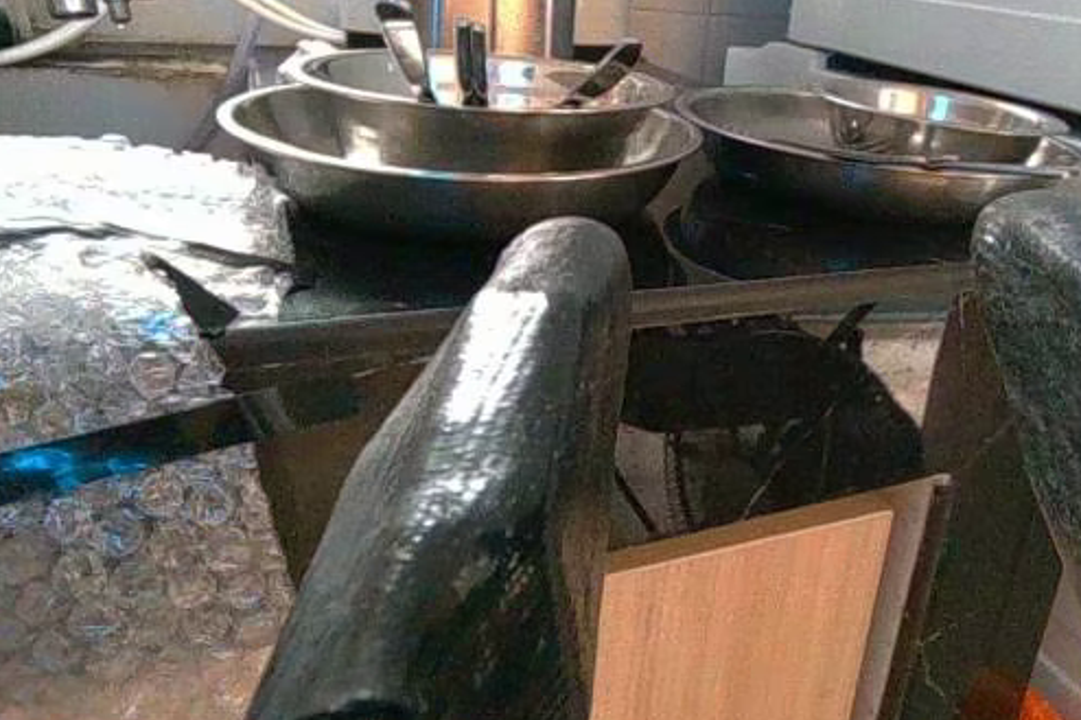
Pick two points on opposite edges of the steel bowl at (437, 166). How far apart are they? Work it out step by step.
Physical span ~ 13.9 cm
Edge pixels: (254, 154), (666, 181)
Span in pixels = sqrt((666 - 254)**2 + (181 - 154)**2) = 413 px
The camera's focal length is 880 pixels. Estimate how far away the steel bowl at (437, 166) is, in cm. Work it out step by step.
Depth = focal length * physical span / span in pixels = 880 * 13.9 / 413 = 29.6 cm
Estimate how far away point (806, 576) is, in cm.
37.4
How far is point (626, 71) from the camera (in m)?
0.38
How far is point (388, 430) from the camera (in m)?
0.06
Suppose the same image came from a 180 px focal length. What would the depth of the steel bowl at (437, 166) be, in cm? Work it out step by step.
Depth = focal length * physical span / span in pixels = 180 * 13.9 / 413 = 6.1 cm
